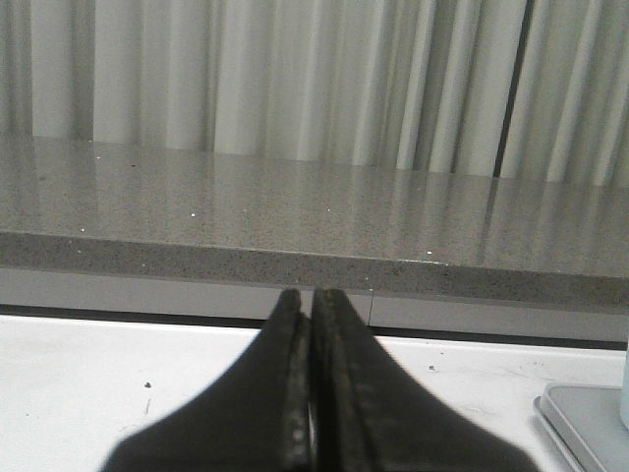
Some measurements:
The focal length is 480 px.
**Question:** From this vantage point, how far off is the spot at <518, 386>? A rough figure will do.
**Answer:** 49 cm

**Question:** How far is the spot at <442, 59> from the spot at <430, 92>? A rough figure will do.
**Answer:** 7 cm

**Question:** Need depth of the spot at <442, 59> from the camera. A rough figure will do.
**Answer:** 99 cm

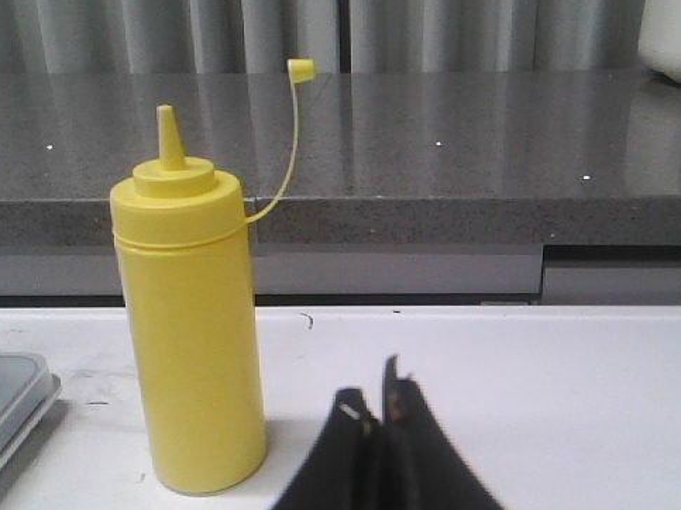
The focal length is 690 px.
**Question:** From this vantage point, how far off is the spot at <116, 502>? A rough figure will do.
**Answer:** 38 cm

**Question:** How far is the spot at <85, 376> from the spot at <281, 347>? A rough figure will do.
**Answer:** 14 cm

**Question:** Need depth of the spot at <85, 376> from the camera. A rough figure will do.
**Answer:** 49 cm

